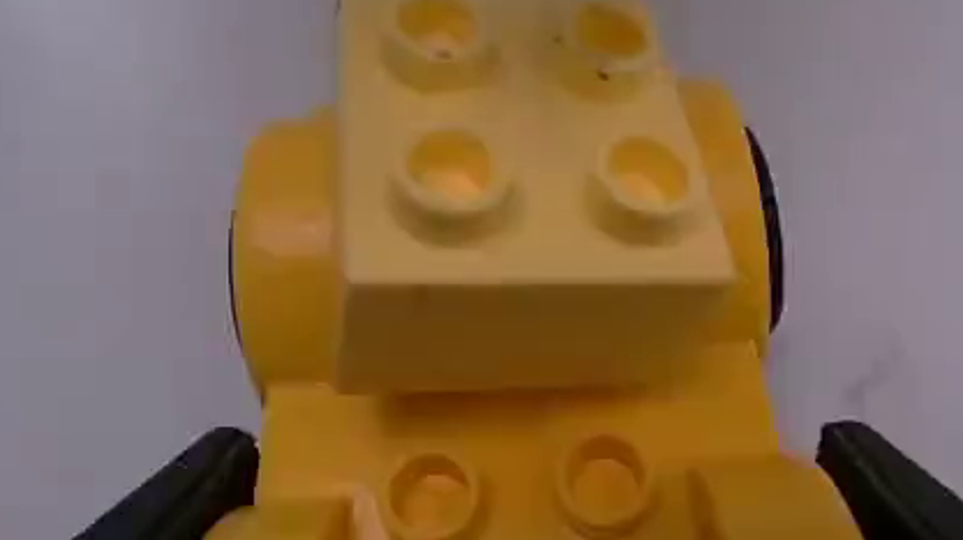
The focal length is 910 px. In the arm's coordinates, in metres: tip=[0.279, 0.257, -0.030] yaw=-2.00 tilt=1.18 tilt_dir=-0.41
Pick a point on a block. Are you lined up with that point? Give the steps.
Block: at (529, 238)
Where the gripper would land, going straight down: (547, 478)
Offset right in the image ≈ 0.001 m
Offset up in the image ≈ 0.007 m
Image right, in the arm's axes = (cos(yaw), sin(yaw)) = (cos(-2.00), sin(-2.00)) = (-0.416, -0.909)
Image up, in the arm's axes = (-sin(yaw), cos(yaw)) = (0.909, -0.416)
Move = offset right × image right + offset up × image up = 0.001 × (-0.416, -0.909) + 0.007 × (0.909, -0.416) = (0.006, -0.004) m
New position = tip + move = (0.279, 0.257) + (0.006, -0.004) = (0.285, 0.253) m
Distance to move = √(0.006² + (-0.004)²) = 0.007 m
Lined up (within 0.02 m)? 0.007 < 0.02, so yes
